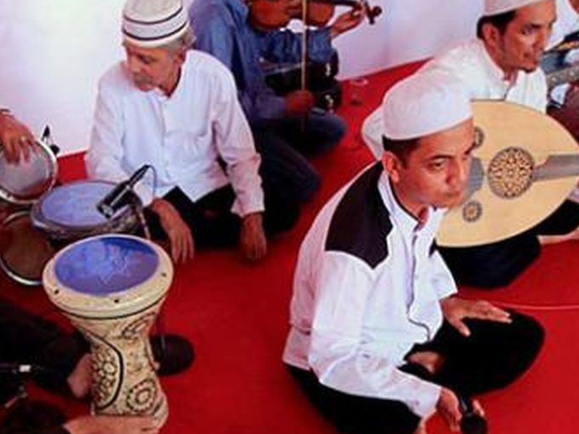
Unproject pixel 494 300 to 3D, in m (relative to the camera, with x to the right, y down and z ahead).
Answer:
(0.77, 0.31, 2.91)

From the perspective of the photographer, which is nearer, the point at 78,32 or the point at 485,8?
the point at 485,8

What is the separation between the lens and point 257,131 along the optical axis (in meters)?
3.41

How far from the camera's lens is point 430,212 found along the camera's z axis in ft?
6.94

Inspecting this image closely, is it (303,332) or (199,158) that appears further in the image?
(199,158)

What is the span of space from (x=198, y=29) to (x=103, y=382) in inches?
63.7

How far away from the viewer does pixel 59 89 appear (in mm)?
3781

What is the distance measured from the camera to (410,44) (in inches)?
196

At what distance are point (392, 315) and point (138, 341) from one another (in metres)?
0.70

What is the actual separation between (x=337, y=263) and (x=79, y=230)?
89 centimetres

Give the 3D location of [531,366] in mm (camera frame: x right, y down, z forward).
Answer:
(804, 496, 2573)

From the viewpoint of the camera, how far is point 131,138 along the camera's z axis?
293 centimetres

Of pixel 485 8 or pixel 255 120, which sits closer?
pixel 485 8

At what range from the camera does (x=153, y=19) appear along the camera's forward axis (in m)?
2.55

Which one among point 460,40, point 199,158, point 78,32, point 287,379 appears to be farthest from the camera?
point 460,40

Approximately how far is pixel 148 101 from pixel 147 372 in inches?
41.9

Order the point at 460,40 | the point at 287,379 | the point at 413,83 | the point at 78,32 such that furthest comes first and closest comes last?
the point at 460,40, the point at 78,32, the point at 287,379, the point at 413,83

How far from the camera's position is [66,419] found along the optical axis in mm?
2301

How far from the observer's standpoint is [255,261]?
308 centimetres

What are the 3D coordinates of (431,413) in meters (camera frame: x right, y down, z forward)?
(0.37, 0.52, 2.04)

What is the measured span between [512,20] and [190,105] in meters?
1.19

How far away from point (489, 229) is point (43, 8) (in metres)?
2.20

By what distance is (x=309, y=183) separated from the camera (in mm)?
3330
